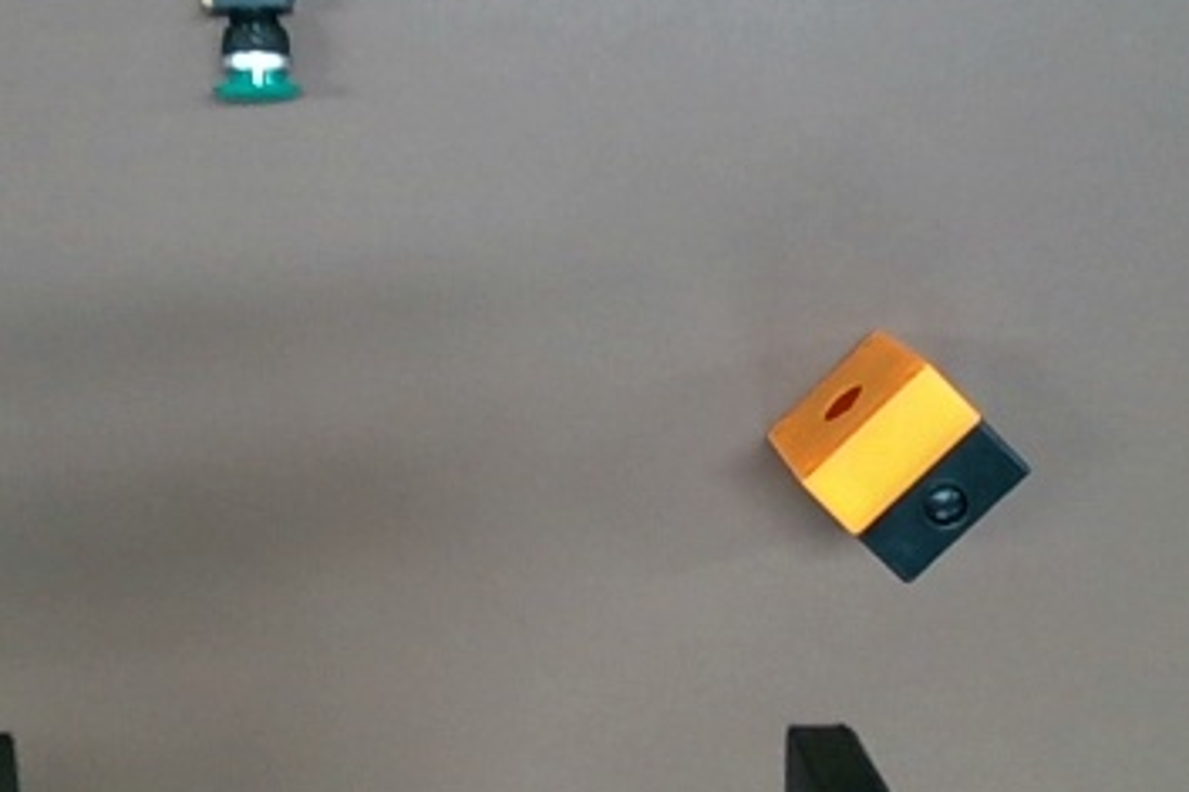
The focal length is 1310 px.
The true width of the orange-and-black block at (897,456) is 0.092 m.
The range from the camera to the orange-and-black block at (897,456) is 0.537 m.
